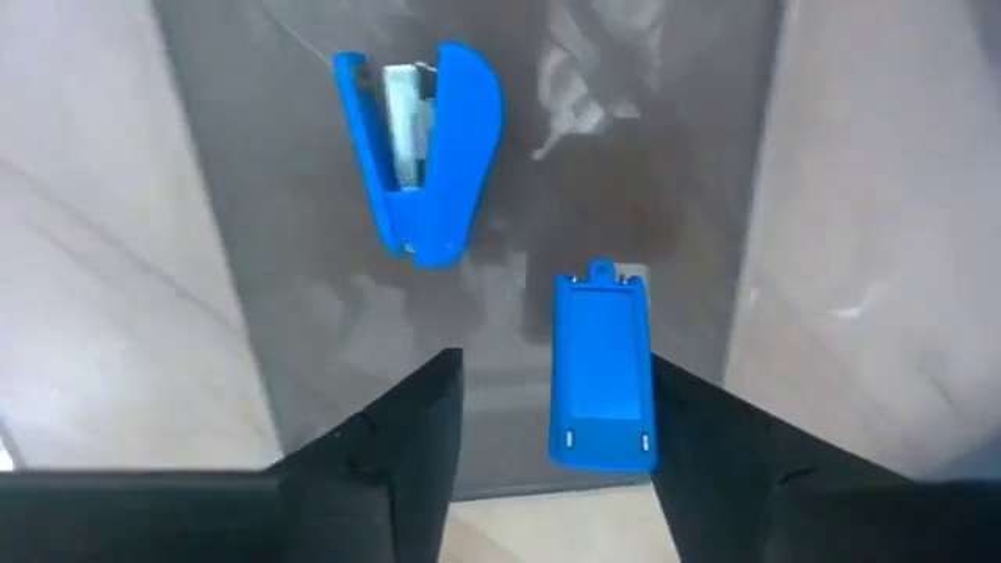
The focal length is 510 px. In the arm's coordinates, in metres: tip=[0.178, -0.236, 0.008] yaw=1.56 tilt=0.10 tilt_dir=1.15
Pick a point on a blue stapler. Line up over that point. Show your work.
Blue stapler: pixel (602, 372)
Where the gripper would land: (550, 370)
Error right in the picture ≈ 0.004 m
Error up in the picture ≈ 0.012 m
Picture right, in the arm's axes = (cos(yaw), sin(yaw)) = (cos(1.56), sin(1.56)) = (0.011, 1.000)
Picture up, in the arm's axes = (-sin(yaw), cos(yaw)) = (-1.000, 0.011)
Move = error right × picture right + error up × picture up = 0.004 × (0.011, 1.000) + 0.012 × (-1.000, 0.011) = (-0.012, 0.004) m
New position = tip + move = (0.178, -0.236) + (-0.012, 0.004) = (0.166, -0.232) m
Distance to move = √((-0.012)² + 0.004²) = 0.013 m
Lined up to begin with (within 0.02 m)? 0.013 < 0.02, so yes
